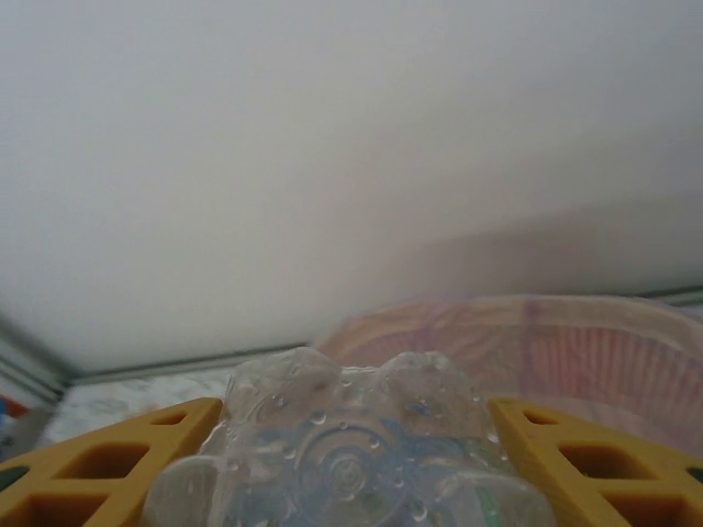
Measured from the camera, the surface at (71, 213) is 57.8 cm away.
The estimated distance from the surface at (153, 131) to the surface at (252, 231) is 16.5 cm.
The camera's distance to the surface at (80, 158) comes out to 51.0 cm.
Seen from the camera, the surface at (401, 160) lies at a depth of 46.8 cm.
